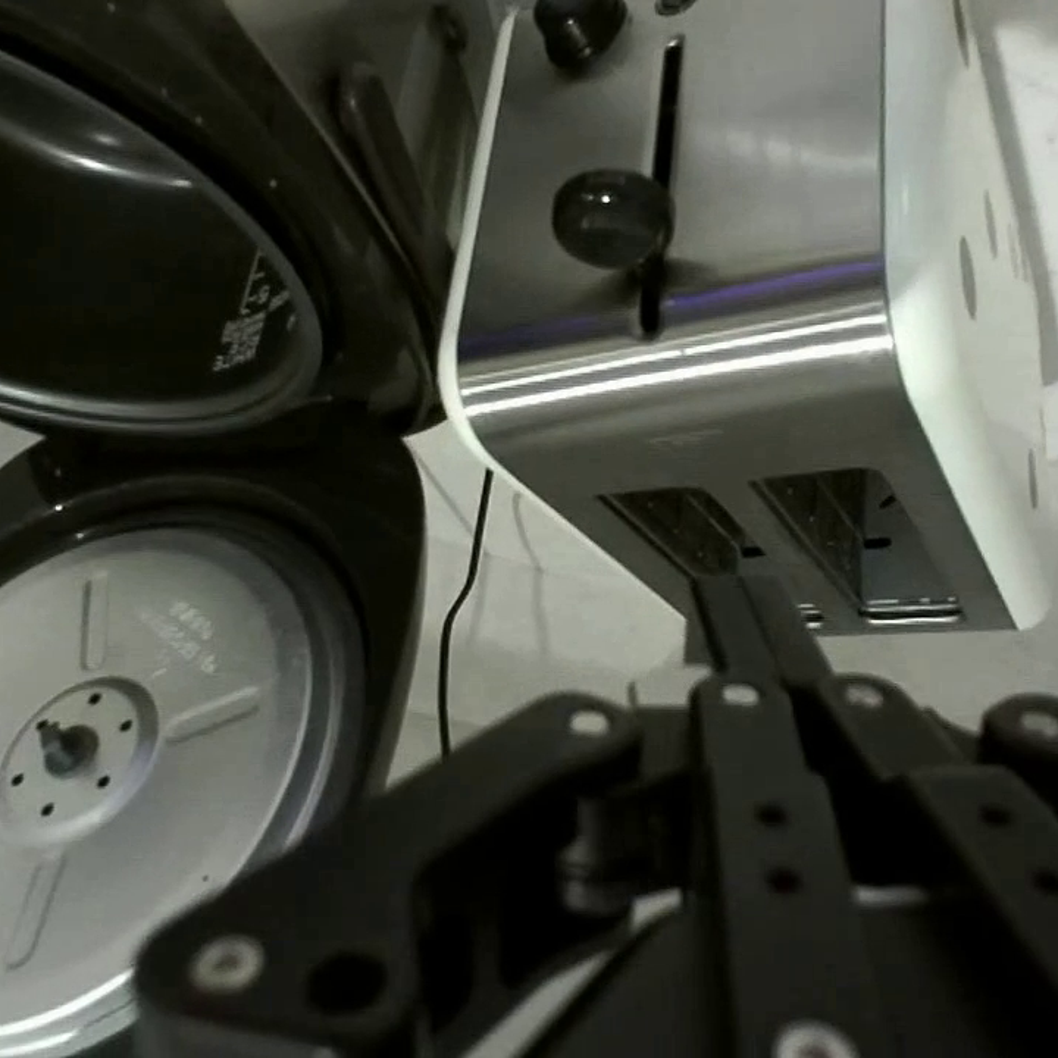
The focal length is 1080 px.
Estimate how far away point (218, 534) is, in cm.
40.4
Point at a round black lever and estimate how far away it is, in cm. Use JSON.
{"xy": [612, 210], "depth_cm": 27.7}
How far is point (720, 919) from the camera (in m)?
0.085
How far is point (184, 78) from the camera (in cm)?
25.7
